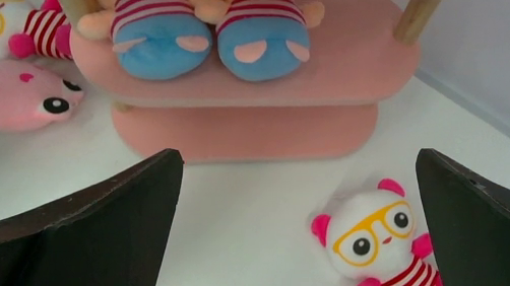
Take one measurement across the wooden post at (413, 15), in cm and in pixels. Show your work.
Actual size: about 2.8 cm
Opposite edges: (404, 10), (425, 23)
Size in the image = sqrt((425 - 404)^2 + (23 - 10)^2) = 25 px
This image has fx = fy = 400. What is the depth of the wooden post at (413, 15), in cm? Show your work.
Distance from the camera = focal length * actual size / size in the image = 400 * 2.8 / 25 = 44.8 cm
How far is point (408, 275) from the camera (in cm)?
46.7
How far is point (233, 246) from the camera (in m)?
0.516
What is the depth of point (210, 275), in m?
0.495
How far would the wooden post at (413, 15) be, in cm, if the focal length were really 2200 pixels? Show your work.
Distance from the camera = focal length * actual size / size in the image = 2200 * 2.8 / 25 = 246.4 cm
